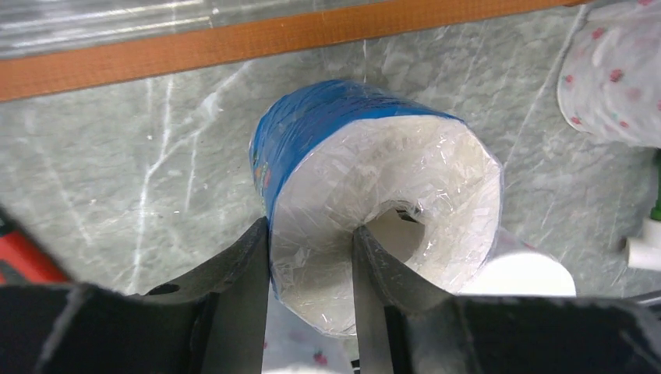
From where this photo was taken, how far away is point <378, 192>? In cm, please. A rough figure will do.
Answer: Approximately 13 centimeters.
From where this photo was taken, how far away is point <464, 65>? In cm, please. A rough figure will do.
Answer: Approximately 27 centimeters.
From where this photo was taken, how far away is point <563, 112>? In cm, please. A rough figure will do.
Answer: Approximately 30 centimeters.
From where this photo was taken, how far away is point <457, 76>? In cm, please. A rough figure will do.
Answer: Approximately 27 centimeters.
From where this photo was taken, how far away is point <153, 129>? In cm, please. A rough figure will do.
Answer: Approximately 23 centimeters.
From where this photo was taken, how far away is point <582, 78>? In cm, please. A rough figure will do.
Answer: Approximately 27 centimeters.
